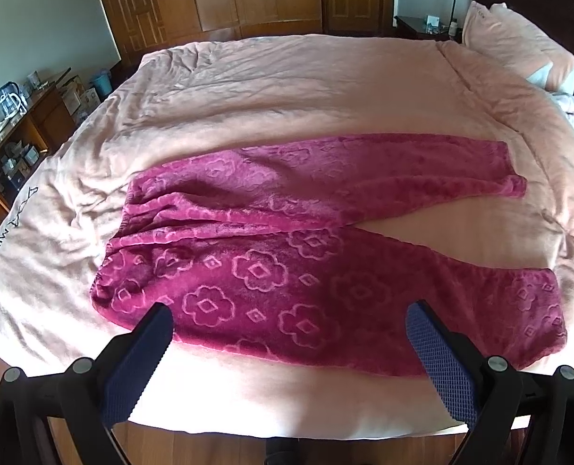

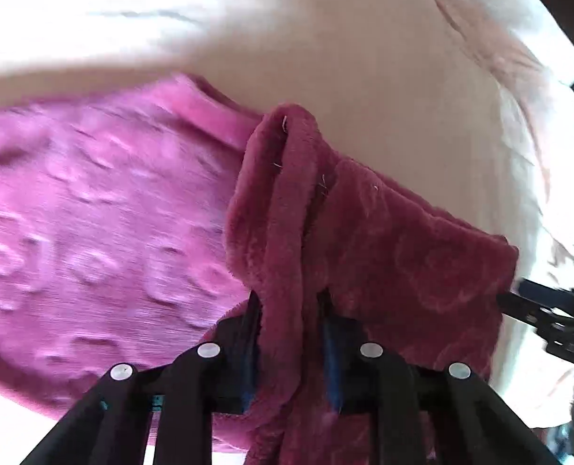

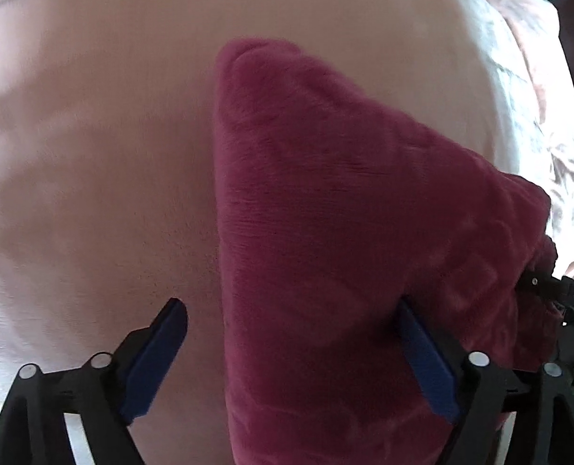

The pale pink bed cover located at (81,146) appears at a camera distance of twelve centimetres.
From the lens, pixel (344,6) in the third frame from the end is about two hundred sixty-eight centimetres away.
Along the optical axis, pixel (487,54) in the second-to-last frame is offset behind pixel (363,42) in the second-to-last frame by twenty-six centimetres.
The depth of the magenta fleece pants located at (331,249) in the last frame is ten centimetres.
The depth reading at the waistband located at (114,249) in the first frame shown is fifty-two centimetres.
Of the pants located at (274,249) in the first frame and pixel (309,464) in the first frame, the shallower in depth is the pants located at (274,249) in the first frame.
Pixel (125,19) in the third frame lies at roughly thirteen centimetres from the camera.
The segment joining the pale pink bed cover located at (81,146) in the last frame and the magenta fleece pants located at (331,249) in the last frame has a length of thirteen centimetres.
